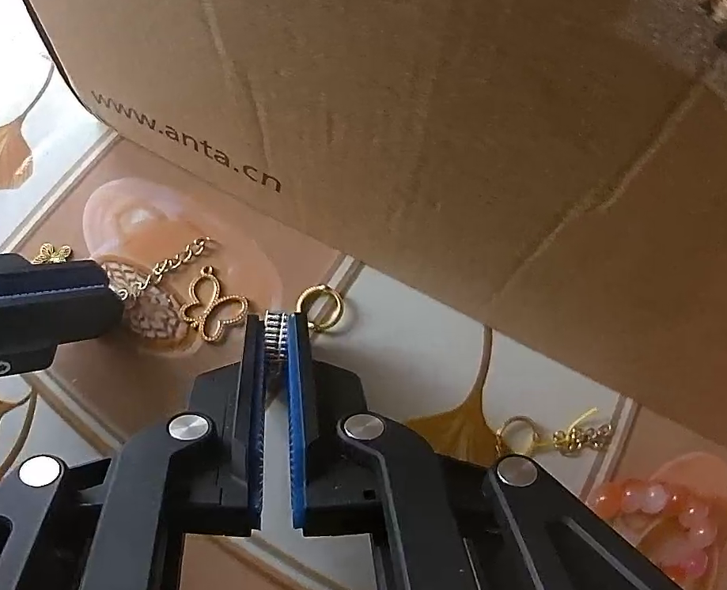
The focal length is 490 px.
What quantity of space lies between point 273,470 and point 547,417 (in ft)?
0.250

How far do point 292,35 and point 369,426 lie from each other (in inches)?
2.74

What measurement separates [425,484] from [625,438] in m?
0.089

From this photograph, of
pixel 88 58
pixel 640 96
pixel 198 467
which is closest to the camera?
pixel 640 96

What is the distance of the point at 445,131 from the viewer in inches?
3.02

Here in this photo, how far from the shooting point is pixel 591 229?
0.080 meters

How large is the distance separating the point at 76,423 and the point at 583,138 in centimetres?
13.8

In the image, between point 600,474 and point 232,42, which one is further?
point 600,474

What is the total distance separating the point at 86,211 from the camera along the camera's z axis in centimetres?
14.1

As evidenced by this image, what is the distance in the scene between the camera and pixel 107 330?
12.4 cm

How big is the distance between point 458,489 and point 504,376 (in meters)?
0.061

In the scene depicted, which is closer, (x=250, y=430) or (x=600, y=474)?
(x=250, y=430)

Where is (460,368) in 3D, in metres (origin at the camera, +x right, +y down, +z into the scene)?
(0.027, 0.021, 0.133)

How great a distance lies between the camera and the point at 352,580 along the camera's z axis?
111mm

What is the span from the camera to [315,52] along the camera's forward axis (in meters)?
0.073

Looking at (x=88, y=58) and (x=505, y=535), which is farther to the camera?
(x=88, y=58)

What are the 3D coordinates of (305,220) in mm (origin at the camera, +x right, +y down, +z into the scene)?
(-16, -21, 136)

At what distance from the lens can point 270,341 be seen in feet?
0.378

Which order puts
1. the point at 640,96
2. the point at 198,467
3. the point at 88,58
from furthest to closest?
the point at 88,58 > the point at 198,467 > the point at 640,96

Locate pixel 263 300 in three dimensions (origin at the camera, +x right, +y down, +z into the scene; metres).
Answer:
(-0.028, 0.002, 0.136)

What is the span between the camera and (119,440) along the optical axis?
0.117 metres

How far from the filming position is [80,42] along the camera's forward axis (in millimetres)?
106

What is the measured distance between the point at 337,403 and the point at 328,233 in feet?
0.189
